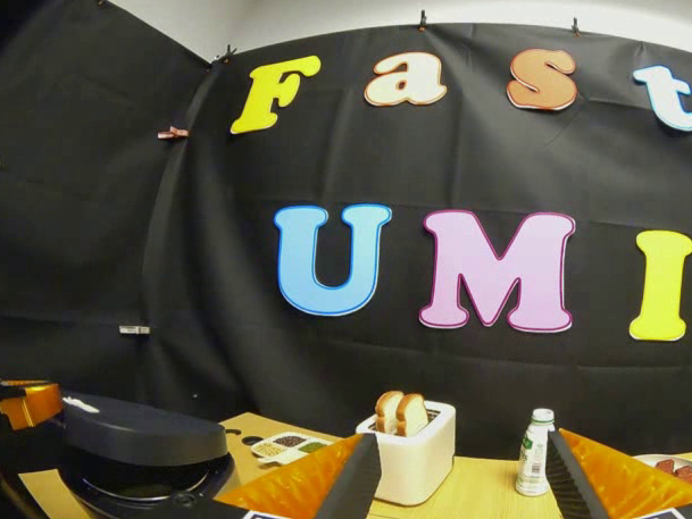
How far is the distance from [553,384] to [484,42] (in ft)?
3.846

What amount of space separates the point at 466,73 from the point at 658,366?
1.085 meters

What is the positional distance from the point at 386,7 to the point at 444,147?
85.6cm

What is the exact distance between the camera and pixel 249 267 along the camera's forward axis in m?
0.989

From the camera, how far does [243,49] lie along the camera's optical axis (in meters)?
1.266

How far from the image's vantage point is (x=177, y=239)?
1086mm

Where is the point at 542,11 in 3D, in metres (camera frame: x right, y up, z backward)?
(0.624, 1.106, -0.929)

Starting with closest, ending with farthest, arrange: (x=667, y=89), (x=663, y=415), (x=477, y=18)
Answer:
(x=663, y=415) → (x=667, y=89) → (x=477, y=18)

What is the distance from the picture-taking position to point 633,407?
2.035ft

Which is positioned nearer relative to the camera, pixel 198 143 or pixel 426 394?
pixel 426 394

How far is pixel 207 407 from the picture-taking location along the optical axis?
0.964 meters

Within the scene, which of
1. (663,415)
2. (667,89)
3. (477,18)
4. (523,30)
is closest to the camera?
(663,415)

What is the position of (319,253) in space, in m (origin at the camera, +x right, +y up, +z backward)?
(-0.068, 0.017, -0.939)

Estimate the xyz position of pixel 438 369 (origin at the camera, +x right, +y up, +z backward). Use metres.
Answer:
(0.208, -0.299, -0.810)

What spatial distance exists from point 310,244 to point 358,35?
0.832m

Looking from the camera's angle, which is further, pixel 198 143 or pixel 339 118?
pixel 198 143

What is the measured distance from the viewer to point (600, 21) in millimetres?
844

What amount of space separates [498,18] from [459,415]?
1479 millimetres

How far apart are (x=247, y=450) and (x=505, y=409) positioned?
614 mm

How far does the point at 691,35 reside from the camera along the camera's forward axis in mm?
702

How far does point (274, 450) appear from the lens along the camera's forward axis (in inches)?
26.07

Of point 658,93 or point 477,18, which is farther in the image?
point 477,18

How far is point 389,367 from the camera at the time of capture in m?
0.846
